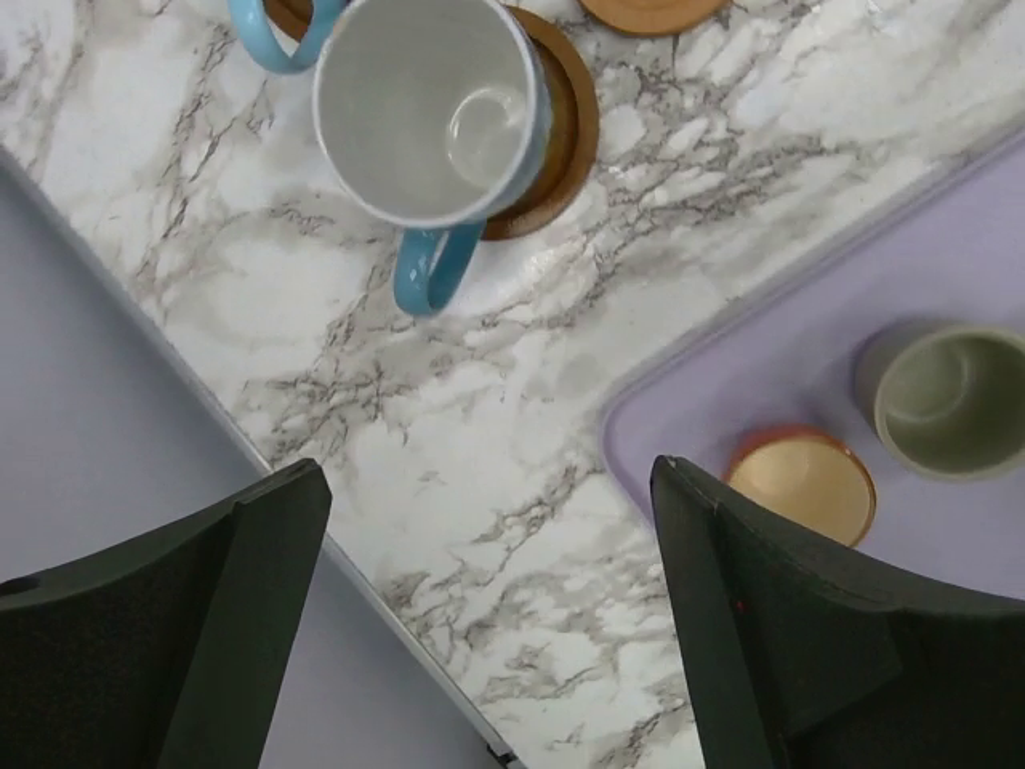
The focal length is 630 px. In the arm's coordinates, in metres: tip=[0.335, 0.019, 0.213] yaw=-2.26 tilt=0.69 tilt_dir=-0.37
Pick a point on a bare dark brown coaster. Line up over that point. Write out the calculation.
Bare dark brown coaster: at (570, 152)
Going straight down, the gripper lands at: (594, 345)
Error right in the image ~ -0.011 m
Error up in the image ~ 0.097 m
Image right, in the arm's axes = (cos(yaw), sin(yaw)) = (cos(-2.26), sin(-2.26)) = (-0.636, -0.772)
Image up, in the arm's axes = (-sin(yaw), cos(yaw)) = (0.772, -0.636)
Move = error right * image right + error up * image up = -0.011 * (-0.636, -0.772) + 0.097 * (0.772, -0.636) = (0.082, -0.053) m
Goal = tip + move = (0.335, 0.019) + (0.082, -0.053) = (0.417, -0.034) m
Length of the move = sqrt(0.082**2 + (-0.053)**2) = 0.098 m
Lined up already (within 0.02 m)? 0.098 >= 0.02, so no
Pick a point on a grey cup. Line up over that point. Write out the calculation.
Grey cup: at (937, 383)
Going straight down, the gripper lands at: (594, 345)
Error right in the image ~ 0.165 m
Error up in the image ~ -0.012 m
Image right, in the arm's axes = (cos(yaw), sin(yaw)) = (cos(-2.26), sin(-2.26)) = (-0.636, -0.772)
Image up, in the arm's axes = (-sin(yaw), cos(yaw)) = (0.772, -0.636)
Move = error right * image right + error up * image up = 0.165 * (-0.636, -0.772) + (-0.012) * (0.772, -0.636) = (-0.114, -0.120) m
Goal = tip + move = (0.335, 0.019) + (-0.114, -0.120) = (0.221, -0.101) m
Length of the move = sqrt((-0.114)**2 + (-0.120)**2) = 0.166 m
Lined up already (within 0.02 m)? 0.166 >= 0.02, so no
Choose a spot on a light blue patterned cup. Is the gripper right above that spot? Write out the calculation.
Light blue patterned cup: at (433, 104)
Going straight down, the gripper lands at: (594, 345)
Error right in the image ~ -0.077 m
Error up in the image ~ 0.120 m
Image right, in the arm's axes = (cos(yaw), sin(yaw)) = (cos(-2.26), sin(-2.26)) = (-0.636, -0.772)
Image up, in the arm's axes = (-sin(yaw), cos(yaw)) = (0.772, -0.636)
Move = error right * image right + error up * image up = -0.077 * (-0.636, -0.772) + 0.120 * (0.772, -0.636) = (0.142, -0.017) m
Goal = tip + move = (0.335, 0.019) + (0.142, -0.017) = (0.477, 0.002) m
Length of the move = sqrt(0.142**2 + (-0.017)**2) = 0.143 m
Lined up (within 0.02 m)? 0.143 >= 0.02, so no
